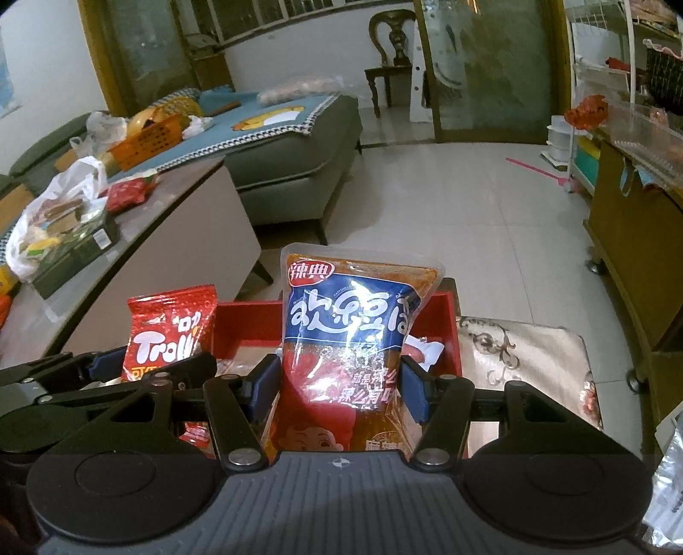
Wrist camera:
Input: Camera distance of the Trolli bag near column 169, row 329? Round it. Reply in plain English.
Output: That's 7 inches.
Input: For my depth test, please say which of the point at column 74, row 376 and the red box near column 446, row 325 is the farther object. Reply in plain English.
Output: Farther: the red box near column 446, row 325
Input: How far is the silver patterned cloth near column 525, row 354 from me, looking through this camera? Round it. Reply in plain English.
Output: Roughly 12 inches from the viewpoint.
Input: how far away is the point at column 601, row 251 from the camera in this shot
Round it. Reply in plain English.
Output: About 22 inches from the camera.
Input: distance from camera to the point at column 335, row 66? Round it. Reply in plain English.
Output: 94 inches.
